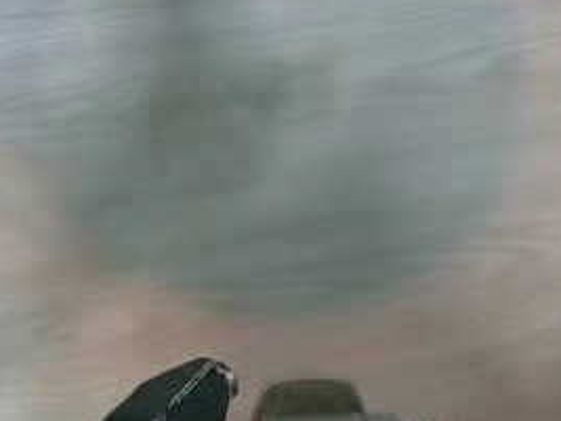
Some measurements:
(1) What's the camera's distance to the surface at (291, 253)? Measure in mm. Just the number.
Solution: 592
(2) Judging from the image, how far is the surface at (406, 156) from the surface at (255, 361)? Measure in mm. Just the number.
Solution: 175
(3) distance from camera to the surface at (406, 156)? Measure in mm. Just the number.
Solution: 600
